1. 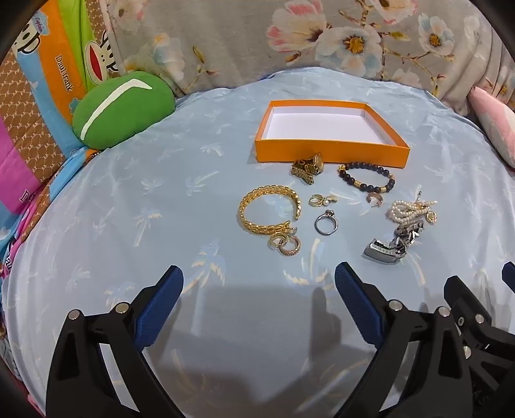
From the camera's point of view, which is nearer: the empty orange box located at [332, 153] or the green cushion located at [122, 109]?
The empty orange box

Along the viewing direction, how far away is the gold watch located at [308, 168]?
22.0 cm

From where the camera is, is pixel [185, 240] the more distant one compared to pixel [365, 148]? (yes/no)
No

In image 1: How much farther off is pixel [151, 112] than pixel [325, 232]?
32.1 cm

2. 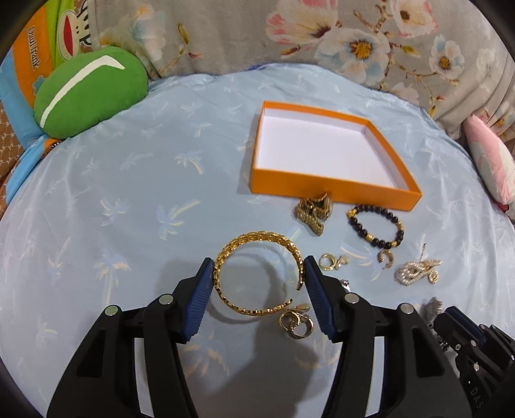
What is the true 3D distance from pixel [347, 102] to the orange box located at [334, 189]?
33.2 cm

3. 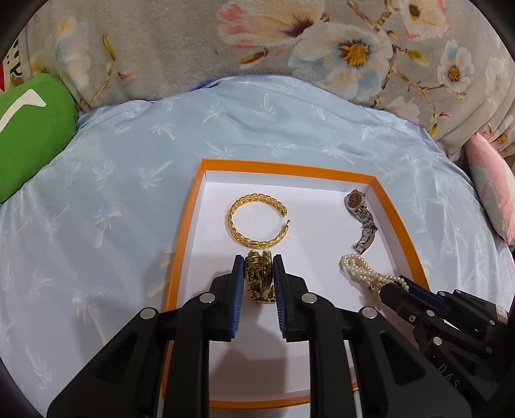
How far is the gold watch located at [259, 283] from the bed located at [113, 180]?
20.6 cm

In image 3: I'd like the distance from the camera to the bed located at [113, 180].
19.2 cm

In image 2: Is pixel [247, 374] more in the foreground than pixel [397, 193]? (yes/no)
Yes

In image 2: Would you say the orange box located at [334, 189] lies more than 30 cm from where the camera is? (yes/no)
No

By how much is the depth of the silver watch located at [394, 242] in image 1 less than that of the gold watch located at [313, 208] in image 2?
4.6 cm

